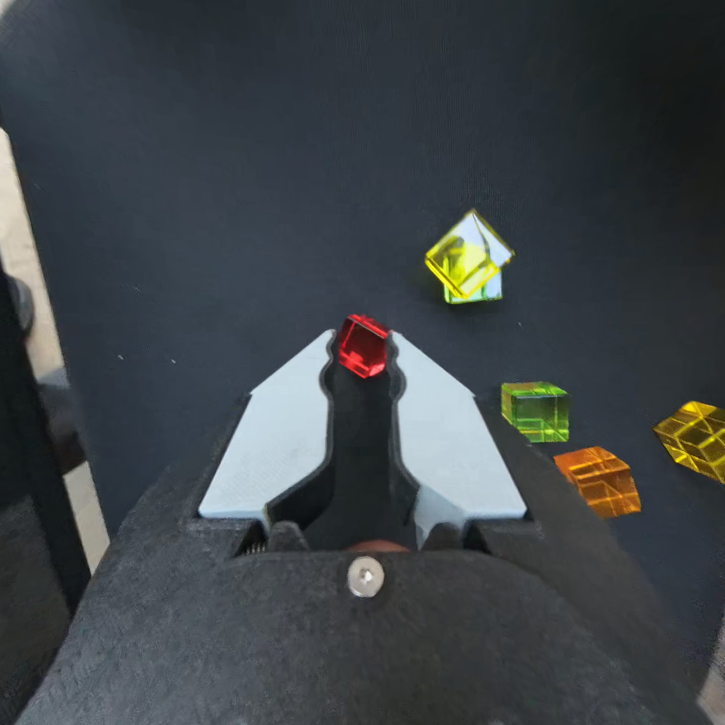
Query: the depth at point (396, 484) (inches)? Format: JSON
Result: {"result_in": 3}
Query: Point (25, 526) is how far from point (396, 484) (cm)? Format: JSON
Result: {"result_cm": 25}
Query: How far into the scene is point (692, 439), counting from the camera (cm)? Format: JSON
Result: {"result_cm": 15}
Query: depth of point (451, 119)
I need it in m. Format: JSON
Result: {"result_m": 0.15}
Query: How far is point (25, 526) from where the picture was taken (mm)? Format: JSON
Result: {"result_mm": 185}
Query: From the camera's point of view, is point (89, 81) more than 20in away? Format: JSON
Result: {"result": false}
